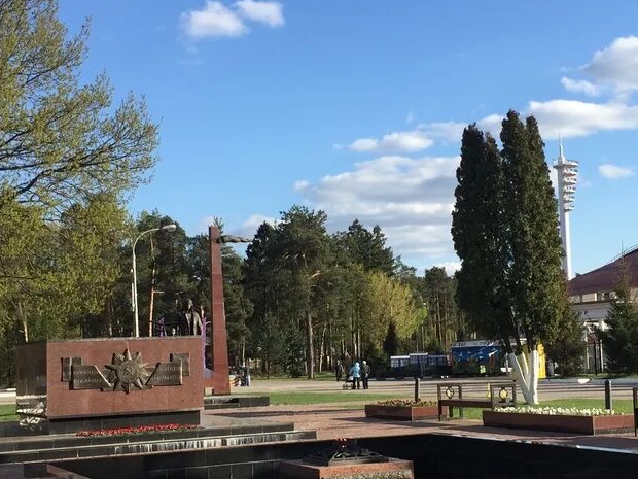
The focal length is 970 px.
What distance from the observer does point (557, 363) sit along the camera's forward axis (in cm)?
5510

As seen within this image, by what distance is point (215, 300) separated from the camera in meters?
34.2

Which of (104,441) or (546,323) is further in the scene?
(546,323)

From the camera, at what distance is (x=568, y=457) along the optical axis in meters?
11.2

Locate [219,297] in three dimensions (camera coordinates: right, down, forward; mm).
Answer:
(-3514, 2070, 34926)

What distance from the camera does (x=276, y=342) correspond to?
78.0 metres

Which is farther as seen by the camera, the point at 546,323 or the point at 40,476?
the point at 546,323

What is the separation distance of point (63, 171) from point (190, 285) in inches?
2056

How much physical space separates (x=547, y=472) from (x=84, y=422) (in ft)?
35.0

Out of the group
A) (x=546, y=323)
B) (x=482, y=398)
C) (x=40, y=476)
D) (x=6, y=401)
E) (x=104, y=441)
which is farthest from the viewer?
(x=6, y=401)

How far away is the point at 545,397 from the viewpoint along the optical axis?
30915mm

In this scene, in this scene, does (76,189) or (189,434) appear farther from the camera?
(76,189)

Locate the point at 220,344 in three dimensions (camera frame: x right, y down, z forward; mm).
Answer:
(-3491, 3774, 35015)

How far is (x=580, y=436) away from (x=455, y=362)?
149 ft

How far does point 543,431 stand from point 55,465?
32.6 ft

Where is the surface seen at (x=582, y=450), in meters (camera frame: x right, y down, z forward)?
(3.08, 2.46, 11.08)

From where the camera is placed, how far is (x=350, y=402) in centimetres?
3281

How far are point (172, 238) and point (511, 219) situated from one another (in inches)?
2355

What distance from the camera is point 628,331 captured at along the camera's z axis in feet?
149

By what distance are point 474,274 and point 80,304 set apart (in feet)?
31.8

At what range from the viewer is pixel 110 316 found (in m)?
69.7

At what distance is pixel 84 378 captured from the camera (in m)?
19.4

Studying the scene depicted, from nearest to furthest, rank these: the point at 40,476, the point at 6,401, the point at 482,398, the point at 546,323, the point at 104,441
1. the point at 40,476
2. the point at 104,441
3. the point at 546,323
4. the point at 482,398
5. the point at 6,401
